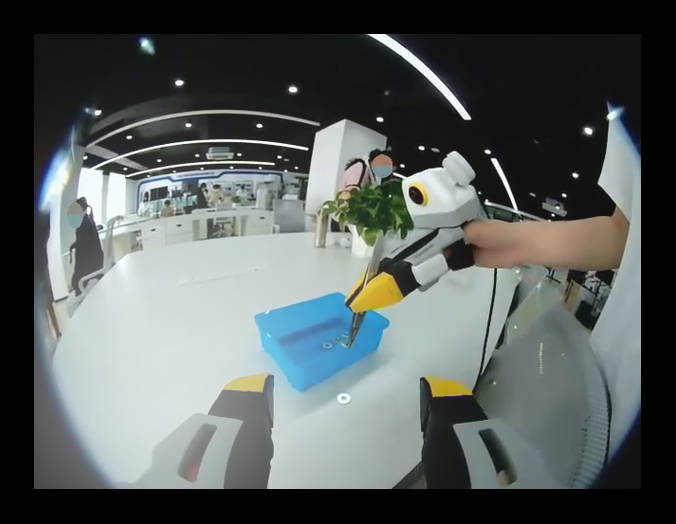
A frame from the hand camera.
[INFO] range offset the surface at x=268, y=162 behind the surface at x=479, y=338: 394.9cm
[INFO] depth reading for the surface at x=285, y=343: 29.3cm
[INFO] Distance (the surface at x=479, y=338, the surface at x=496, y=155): 389.3cm
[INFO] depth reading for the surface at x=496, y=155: 234.7cm
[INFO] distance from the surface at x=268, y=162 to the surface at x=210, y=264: 512.0cm
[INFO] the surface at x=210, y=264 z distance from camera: 56.1cm
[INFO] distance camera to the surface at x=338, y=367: 24.9cm
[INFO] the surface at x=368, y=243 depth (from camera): 75.4cm
